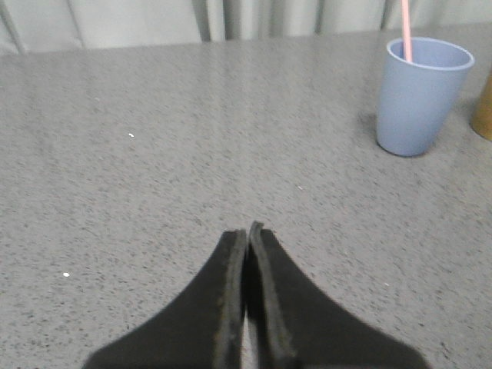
Input: Check the length of the blue cup. (in mm) Roughly is fine.
Output: 119mm
Input: What is the depth value of the blue cup, in mm? Roughly is fine.
Output: 348mm
